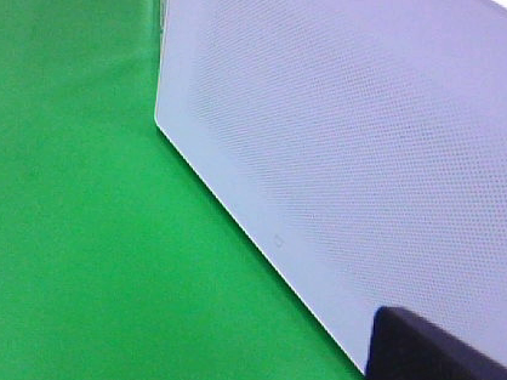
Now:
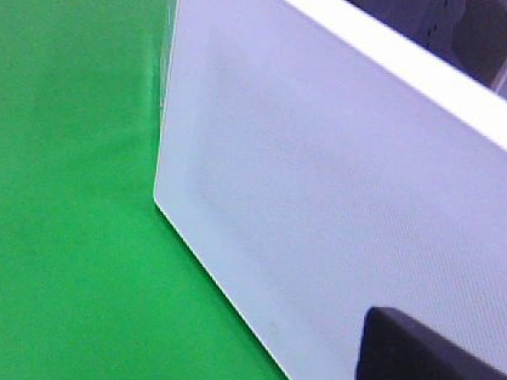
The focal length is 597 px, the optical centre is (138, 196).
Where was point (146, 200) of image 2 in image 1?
[146, 123]
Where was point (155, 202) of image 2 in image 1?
[156, 124]
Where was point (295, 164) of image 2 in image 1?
[302, 62]
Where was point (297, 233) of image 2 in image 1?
[303, 137]
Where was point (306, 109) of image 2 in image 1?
out of view
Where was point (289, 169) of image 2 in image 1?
[295, 68]
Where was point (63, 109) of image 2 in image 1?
[59, 35]
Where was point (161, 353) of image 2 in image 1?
[163, 270]
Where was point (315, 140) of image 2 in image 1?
[325, 32]
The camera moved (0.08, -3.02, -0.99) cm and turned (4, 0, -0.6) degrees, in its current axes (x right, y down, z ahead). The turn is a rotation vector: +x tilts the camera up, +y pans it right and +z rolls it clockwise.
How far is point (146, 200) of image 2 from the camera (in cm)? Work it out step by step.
Same point in image 1: (146, 123)
Lens distortion: small
Corrected for the turn = (146, 123) rotated by (-4, 0, 0.6) degrees = (146, 165)
Shift in y = 165 - 200 = -35 px
Pixels from centre = 165 - 196 = -31 px
Depth = (focal length * move down - pixels from centre * move ahead) / shift = (597 * (-3.02) - (-31) * (-0.99)) / (-35) = (-1802.94 - 30.69) / (-35) = -1833.63 / (-35) = 52.4 cm
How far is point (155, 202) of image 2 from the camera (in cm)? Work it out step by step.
Same point in image 1: (156, 124)
Lens distortion: small
Corrected for the turn = (156, 124) rotated by (-4, 0, 0.6) degrees = (156, 166)
Shift in y = 166 - 202 = -36 px
Pixels from centre = 166 - 196 = -30 px
Depth = (focal length * move down - pixels from centre * move ahead) / shift = (597 * (-3.02) - (-30) * (-0.99)) / (-36) = (-1802.94 - 29.7) / (-36) = -1832.64 / (-36) = 50.9 cm
